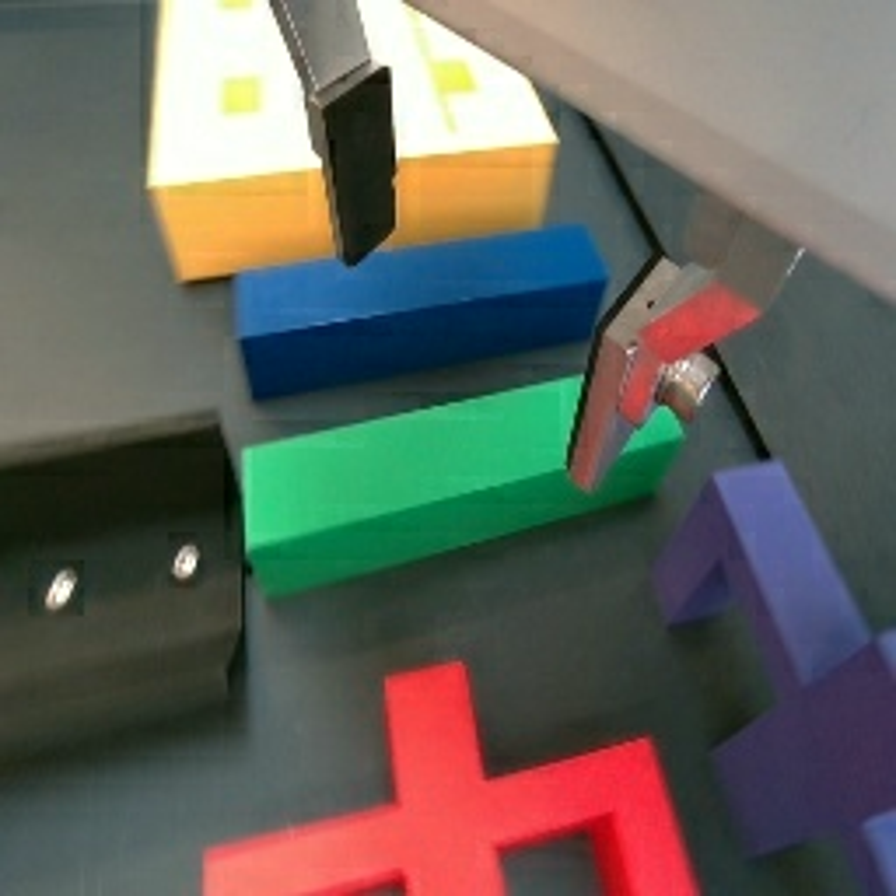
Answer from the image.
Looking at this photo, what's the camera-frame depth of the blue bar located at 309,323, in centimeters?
About 26.9 centimeters.

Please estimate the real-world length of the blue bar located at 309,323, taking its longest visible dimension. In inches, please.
About 7.6 inches.

